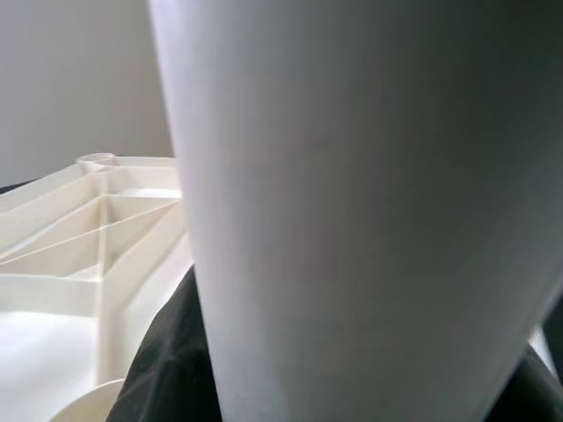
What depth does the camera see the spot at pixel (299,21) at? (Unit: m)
The distance from the camera to the spot at pixel (299,21) is 0.039 m.

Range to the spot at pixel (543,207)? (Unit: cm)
From the lens, the spot at pixel (543,207) is about 4.6 cm away.

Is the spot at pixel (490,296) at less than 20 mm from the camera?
Nope

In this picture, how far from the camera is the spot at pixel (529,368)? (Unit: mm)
Along the camera's viewing axis, the spot at pixel (529,368) is 60 mm out.

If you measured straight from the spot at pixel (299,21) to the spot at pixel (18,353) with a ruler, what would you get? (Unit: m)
As the crow flies, the spot at pixel (299,21) to the spot at pixel (18,353) is 0.243 m.

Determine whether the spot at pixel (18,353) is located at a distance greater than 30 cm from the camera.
Nope

